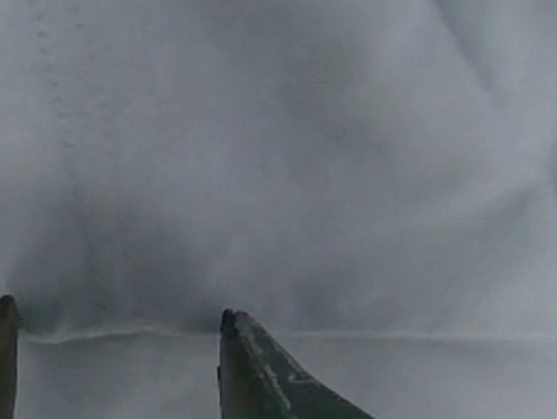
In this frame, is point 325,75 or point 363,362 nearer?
point 325,75

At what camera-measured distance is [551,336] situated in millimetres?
203

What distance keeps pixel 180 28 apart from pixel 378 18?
0.04 meters

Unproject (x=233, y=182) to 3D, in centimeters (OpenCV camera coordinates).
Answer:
(-0.9, -0.5, 16.6)

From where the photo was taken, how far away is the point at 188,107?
0.16 m

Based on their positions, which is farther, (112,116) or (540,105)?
(540,105)

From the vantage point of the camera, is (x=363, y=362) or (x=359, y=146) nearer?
(x=359, y=146)

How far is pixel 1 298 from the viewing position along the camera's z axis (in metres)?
0.16

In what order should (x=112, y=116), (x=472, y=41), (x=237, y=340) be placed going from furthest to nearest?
(x=472, y=41)
(x=112, y=116)
(x=237, y=340)

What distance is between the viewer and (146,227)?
6.39 inches

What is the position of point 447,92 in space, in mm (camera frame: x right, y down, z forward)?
(32, -23, 170)

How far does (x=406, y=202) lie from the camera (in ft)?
0.57

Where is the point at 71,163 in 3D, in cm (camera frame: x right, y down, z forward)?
(-3.9, -0.9, 15.4)

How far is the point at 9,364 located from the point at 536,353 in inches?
4.99

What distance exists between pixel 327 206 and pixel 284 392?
0.242ft

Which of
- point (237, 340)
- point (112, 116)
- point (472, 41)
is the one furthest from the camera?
point (472, 41)

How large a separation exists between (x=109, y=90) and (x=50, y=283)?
41 mm

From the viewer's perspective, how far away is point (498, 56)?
0.583 ft

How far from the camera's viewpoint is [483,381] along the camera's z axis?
0.21m

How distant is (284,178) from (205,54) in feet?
0.10

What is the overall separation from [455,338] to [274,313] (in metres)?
0.04

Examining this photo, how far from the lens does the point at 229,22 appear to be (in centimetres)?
15.5

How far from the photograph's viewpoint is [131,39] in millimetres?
150
